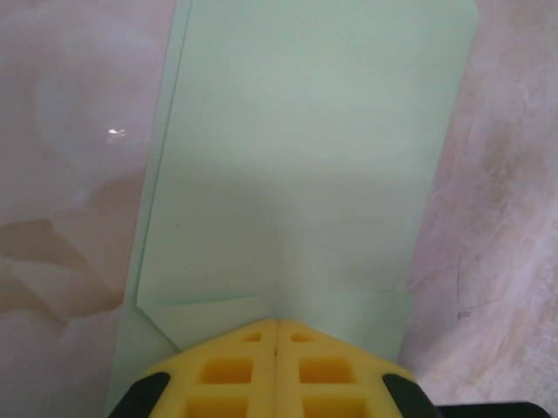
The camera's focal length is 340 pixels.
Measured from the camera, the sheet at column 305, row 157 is 8.6 centimeters away.
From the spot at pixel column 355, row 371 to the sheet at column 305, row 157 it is 5.0 centimeters.
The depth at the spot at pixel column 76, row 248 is 6.1 centimeters.
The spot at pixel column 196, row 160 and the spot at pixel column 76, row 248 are 2.8 centimeters apart.
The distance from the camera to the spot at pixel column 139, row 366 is 7.4 centimeters.
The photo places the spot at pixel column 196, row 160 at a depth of 7.0 centimeters.
